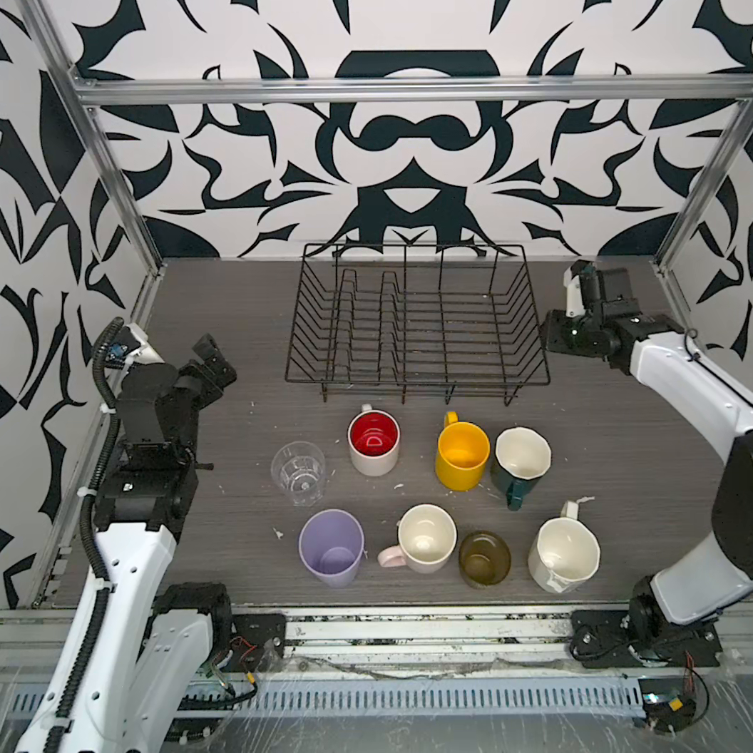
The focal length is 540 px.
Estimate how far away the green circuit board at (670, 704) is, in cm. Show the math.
Endpoints: (643, 704), (698, 704)
True size ≈ 7.1 cm
Size in pixels = 698 - 643 = 55 px
Distance = focal length × true size / size in pixels = 540 × 7.1 / 55 = 69.7 cm
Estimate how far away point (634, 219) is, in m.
1.20
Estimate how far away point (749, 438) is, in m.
0.47
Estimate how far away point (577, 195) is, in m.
1.15
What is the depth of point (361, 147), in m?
1.07
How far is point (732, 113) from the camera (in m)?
1.00
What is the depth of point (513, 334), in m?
1.07
